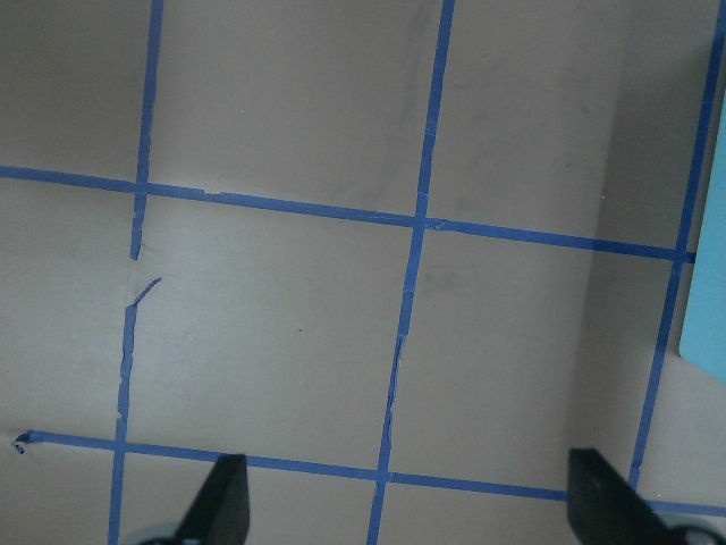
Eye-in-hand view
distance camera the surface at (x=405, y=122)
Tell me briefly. Roughly 456 mm.
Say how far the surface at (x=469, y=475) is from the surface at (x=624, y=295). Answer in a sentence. It's about 221 mm.
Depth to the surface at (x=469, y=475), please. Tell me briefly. Maybe 498 mm.
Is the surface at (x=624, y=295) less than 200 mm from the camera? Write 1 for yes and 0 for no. 0
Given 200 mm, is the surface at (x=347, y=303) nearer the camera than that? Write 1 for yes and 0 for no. 0
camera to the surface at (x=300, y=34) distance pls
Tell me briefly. About 446 mm from the camera.
